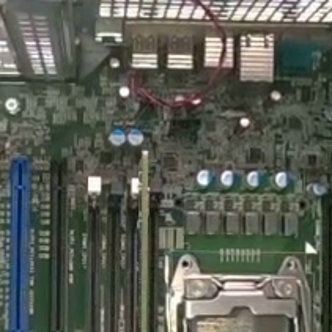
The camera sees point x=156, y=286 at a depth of 32.3 centimeters.
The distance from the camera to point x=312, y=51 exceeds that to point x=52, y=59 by 4.6 centimeters.
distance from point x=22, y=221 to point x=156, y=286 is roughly 7.8 centimeters
